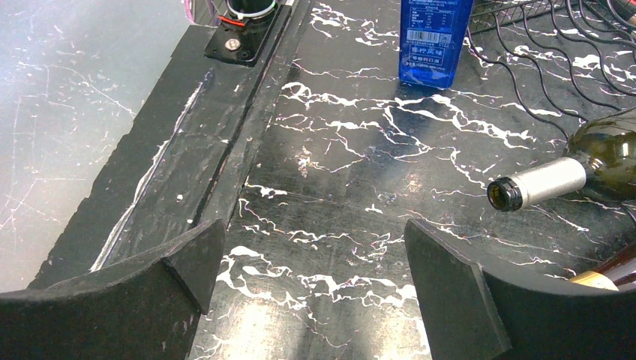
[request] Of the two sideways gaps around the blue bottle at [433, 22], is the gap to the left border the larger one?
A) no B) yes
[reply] B) yes
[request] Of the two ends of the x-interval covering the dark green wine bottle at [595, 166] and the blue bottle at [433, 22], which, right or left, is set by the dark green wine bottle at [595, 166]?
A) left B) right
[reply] B) right
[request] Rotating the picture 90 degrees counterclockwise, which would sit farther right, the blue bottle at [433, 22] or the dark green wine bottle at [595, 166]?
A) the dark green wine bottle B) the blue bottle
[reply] A) the dark green wine bottle
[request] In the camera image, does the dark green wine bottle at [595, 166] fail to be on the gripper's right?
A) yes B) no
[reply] B) no
